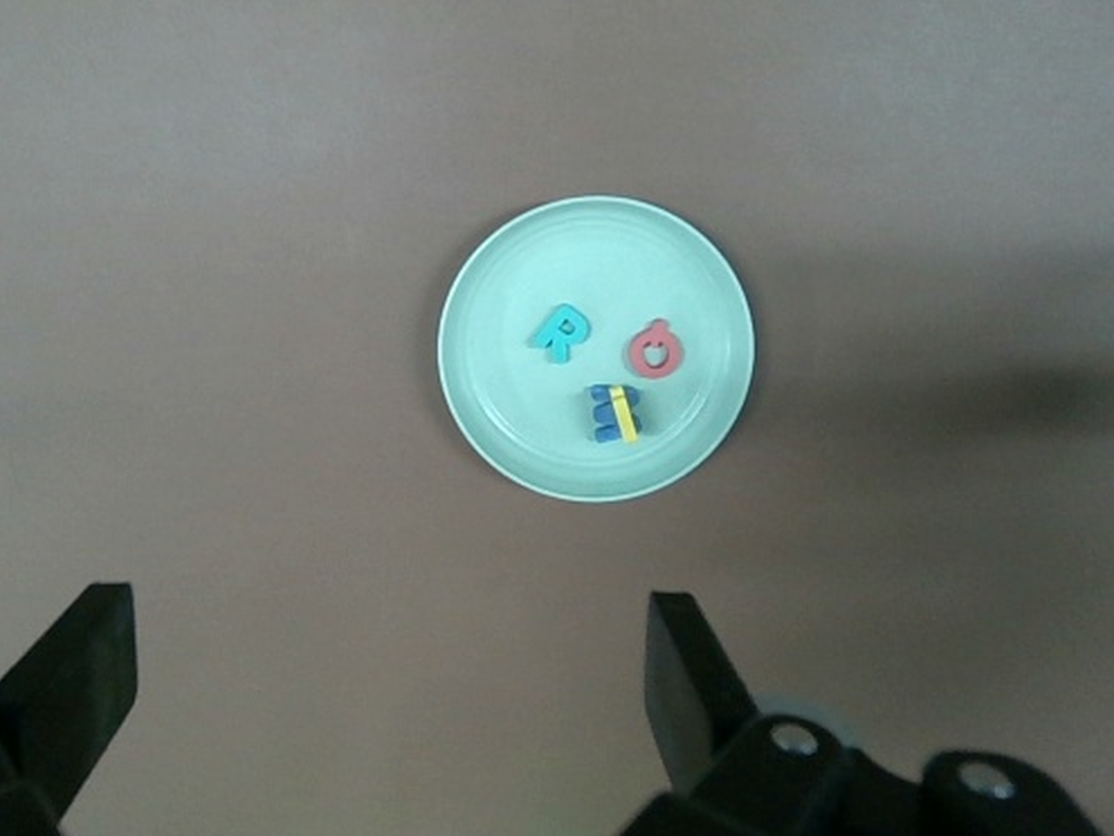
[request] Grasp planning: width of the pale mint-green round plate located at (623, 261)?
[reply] 199 millimetres
